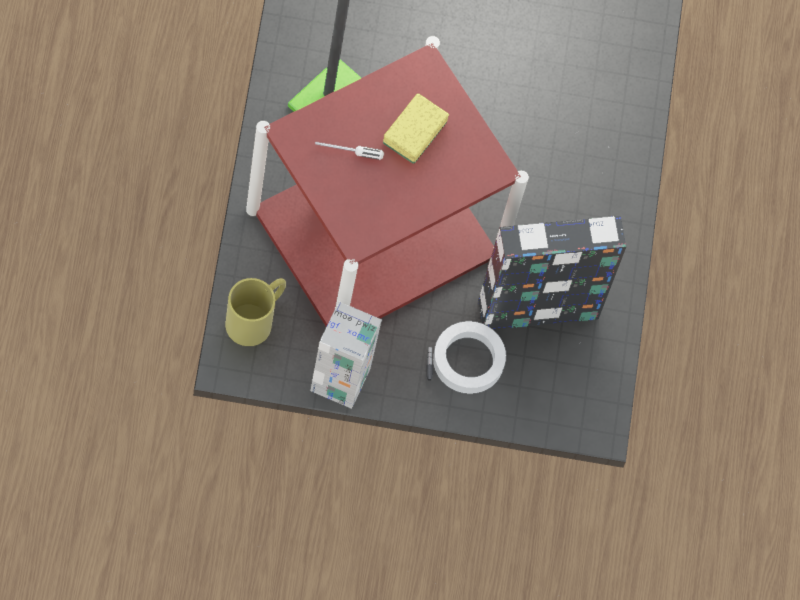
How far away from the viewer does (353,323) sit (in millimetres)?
4950

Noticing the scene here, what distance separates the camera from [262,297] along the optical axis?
16.792 feet

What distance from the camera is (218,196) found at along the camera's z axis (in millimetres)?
6198

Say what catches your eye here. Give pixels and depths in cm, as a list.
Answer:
- screwdriver (360, 151): 493.7 cm
- box (345, 354): 493.6 cm

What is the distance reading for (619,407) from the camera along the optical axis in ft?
16.910

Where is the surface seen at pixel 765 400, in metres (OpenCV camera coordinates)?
(0.669, 0.184, 6.142)

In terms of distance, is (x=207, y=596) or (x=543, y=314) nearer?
(x=543, y=314)

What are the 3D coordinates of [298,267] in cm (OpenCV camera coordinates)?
(-15.7, -5.0, 517.9)

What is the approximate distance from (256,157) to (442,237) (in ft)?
1.182

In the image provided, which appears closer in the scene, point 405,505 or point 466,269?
point 466,269

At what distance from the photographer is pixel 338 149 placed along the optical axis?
495.0 cm

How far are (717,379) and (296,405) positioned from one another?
1.278 metres

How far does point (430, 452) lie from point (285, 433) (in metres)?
0.263

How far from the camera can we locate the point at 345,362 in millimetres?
4962

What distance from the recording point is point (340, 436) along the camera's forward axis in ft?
19.808

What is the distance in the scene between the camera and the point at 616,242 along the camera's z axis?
4.953 meters

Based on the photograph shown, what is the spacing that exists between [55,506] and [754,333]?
4.344 ft
